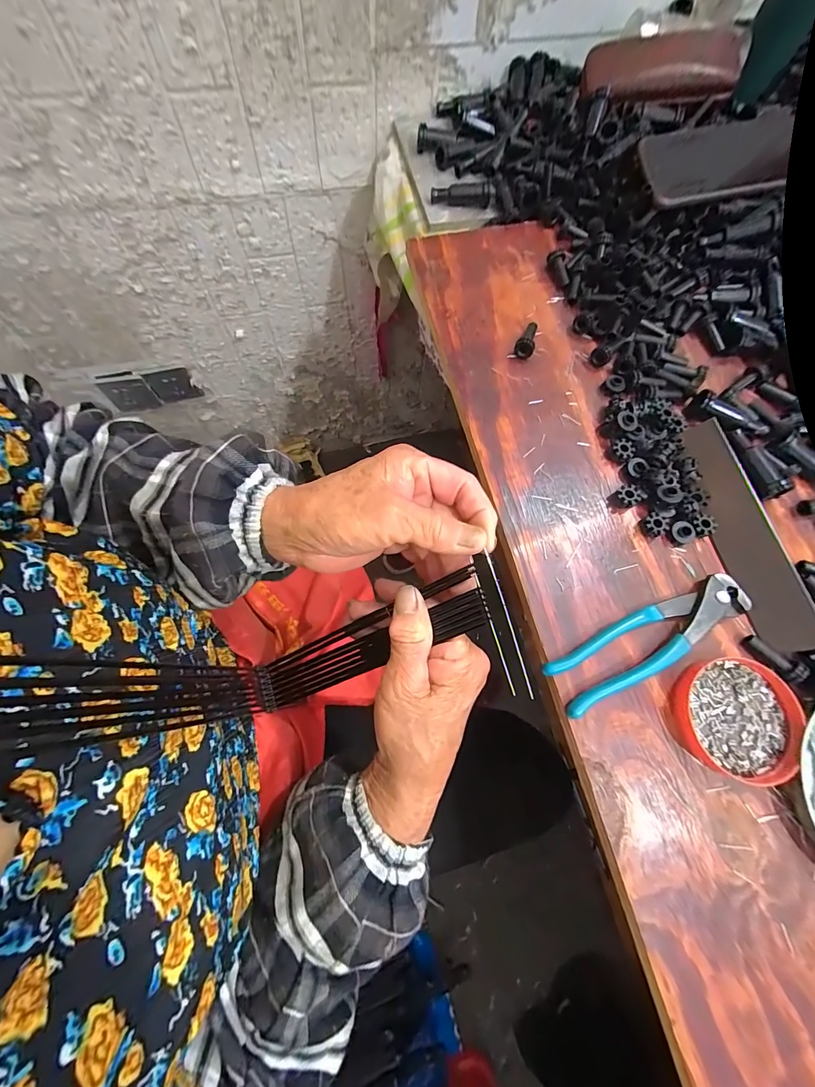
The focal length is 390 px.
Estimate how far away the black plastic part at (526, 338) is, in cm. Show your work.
Edges: (534, 321), (519, 360)
Real span across the view ≈ 3.9 cm
Apparent span = sqrt((534 - 519)^2 + (360 - 321)^2) = 42 px
Distance = focal length * real span / apparent span = 390 * 3.9 / 42 = 36.2 cm
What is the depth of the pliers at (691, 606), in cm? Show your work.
Edges: (566, 706), (752, 602)
Real span across the view ≈ 15.9 cm
Apparent span = sqrt((752 - 566)^2 + (706 - 602)^2) = 213 px
Distance = focal length * real span / apparent span = 390 * 15.9 / 213 = 29.1 cm
